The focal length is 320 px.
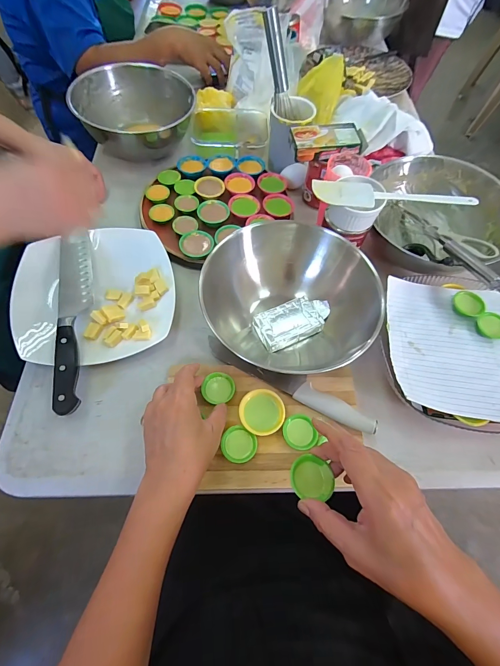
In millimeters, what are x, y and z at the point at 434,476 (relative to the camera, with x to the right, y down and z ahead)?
(238, 186, 407)

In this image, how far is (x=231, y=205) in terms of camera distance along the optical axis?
57.9 cm

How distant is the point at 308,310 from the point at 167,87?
0.567 m

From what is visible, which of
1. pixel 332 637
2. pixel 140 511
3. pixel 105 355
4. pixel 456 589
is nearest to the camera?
pixel 456 589

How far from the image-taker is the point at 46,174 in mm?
328

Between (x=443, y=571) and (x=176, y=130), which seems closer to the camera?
(x=443, y=571)

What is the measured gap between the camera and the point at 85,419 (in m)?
0.419

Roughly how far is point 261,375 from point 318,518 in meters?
0.201

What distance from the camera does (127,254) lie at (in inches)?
20.33

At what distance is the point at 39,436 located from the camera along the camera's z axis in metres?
0.405

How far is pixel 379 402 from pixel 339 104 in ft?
2.088

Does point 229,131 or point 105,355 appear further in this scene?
point 229,131

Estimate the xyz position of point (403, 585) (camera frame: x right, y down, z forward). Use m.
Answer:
(0.109, 0.179, 0.223)

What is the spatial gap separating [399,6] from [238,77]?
562 mm

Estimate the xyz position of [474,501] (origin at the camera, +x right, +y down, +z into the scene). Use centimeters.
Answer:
(74.2, 55.8, 104.5)

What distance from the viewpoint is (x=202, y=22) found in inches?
37.35

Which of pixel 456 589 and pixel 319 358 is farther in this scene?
pixel 319 358

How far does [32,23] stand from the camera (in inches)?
30.11

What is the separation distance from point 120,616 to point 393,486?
237 mm

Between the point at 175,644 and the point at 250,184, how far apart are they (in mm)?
703

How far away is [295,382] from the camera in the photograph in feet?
1.449

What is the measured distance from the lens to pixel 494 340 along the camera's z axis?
0.437m

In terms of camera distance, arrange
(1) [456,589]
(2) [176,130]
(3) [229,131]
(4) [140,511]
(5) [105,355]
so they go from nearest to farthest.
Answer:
(1) [456,589], (4) [140,511], (5) [105,355], (2) [176,130], (3) [229,131]
